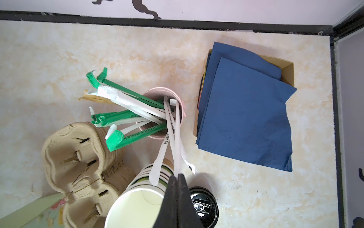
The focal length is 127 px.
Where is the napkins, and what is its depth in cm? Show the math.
Location: (246, 118)
Edges: (239, 160), (262, 58)
Size in the image = sqrt((262 - 239)**2 + (160 - 58)**2) = 105 px
Actual size ~ 23.4 cm
Distance = focal length * actual size / size in the image = 127 * 23.4 / 105 = 28.3 cm
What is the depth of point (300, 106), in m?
0.353
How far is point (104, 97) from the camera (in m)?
0.166
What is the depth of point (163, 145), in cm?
20.6
